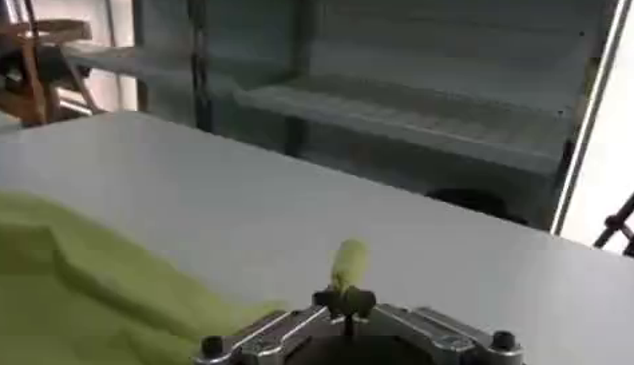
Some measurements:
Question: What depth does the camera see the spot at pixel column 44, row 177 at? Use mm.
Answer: 585 millimetres

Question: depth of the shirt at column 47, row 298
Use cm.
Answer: 33.3 centimetres

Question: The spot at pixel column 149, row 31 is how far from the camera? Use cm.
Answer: 203.9 centimetres

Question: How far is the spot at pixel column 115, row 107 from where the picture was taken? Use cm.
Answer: 277.6 centimetres

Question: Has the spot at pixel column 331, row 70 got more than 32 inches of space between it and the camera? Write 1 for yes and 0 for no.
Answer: 1

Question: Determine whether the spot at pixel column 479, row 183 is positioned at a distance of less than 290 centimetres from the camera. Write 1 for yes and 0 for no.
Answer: 1

